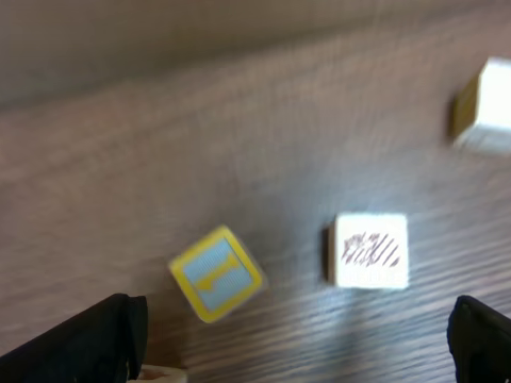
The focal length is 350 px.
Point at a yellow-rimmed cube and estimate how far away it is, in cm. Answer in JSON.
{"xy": [215, 271], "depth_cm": 14.5}
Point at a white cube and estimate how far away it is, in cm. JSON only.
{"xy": [504, 102], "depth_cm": 15.8}
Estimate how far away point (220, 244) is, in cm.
14.8
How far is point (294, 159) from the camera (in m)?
0.188
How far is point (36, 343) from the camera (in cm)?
6.5
